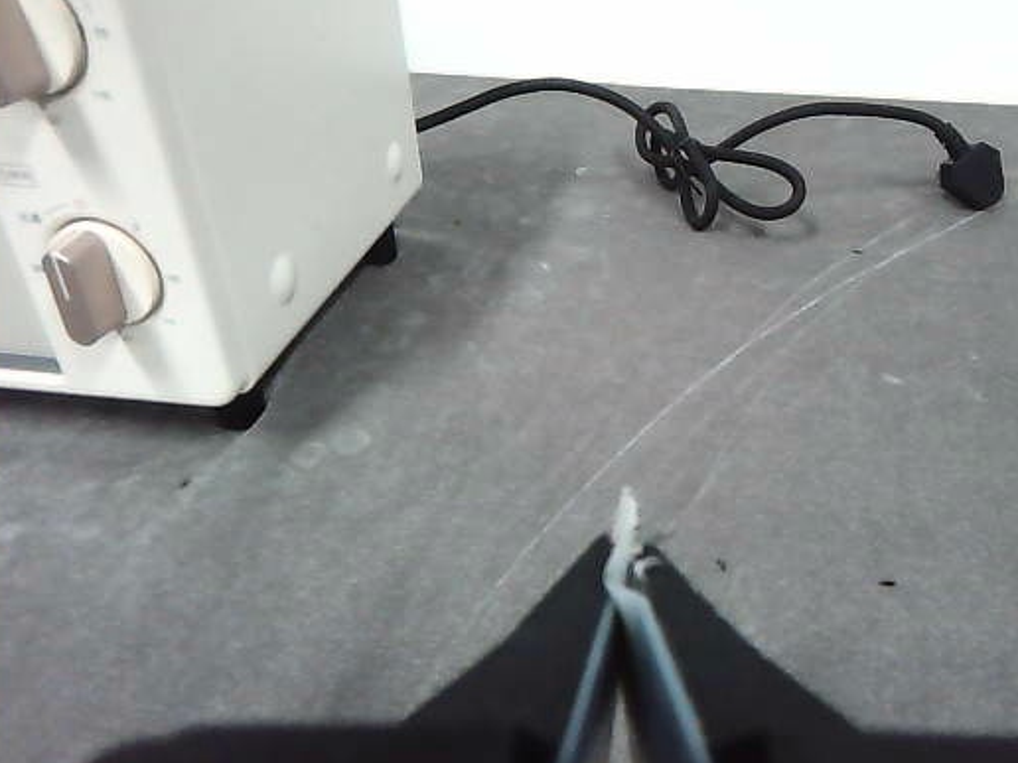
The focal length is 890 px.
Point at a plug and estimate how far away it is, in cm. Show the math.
Location: (971, 176)
Endpoints: (960, 154), (993, 203)
Size in pixels = sqrt((993 - 960)^2 + (203 - 154)^2) = 59 px
Physical size ≈ 3.4 cm
Distance from the camera = focal length * physical size / size in pixels = 890 * 3.4 / 59 = 51.3 cm
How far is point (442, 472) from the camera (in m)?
0.33
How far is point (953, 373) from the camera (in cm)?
38.4
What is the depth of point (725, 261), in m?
0.47
